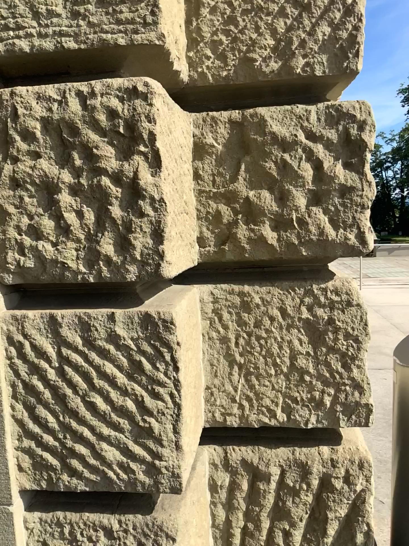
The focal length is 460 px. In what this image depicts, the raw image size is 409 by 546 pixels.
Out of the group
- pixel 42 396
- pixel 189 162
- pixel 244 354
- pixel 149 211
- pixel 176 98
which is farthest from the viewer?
pixel 244 354

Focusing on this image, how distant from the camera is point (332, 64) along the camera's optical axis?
4.13 ft

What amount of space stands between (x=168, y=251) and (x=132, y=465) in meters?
0.51

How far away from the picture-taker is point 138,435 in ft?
3.48

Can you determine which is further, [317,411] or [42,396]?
[317,411]

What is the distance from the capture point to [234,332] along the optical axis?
4.55ft

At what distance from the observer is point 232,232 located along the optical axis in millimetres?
1347

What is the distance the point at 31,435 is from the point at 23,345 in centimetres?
22

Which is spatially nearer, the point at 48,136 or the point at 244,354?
the point at 48,136

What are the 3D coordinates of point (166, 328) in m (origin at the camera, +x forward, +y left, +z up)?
(1.03, 0.08, -0.14)

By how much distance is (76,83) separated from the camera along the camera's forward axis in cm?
101

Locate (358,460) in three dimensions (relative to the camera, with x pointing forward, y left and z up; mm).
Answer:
(1401, -475, -595)

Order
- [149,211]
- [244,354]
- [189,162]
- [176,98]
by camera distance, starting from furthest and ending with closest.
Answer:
1. [244,354]
2. [176,98]
3. [189,162]
4. [149,211]

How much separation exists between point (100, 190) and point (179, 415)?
0.55 metres

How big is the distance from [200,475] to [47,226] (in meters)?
0.89

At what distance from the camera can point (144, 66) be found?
1.08 m

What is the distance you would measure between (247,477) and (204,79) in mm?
1202

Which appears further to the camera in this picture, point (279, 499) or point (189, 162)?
point (279, 499)

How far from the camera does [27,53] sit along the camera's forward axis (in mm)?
1023

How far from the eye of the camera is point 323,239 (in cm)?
131

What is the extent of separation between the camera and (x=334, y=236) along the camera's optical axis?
1307 mm

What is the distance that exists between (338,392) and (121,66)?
3.52ft

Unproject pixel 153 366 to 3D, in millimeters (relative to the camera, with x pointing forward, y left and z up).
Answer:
(1042, 115, -228)
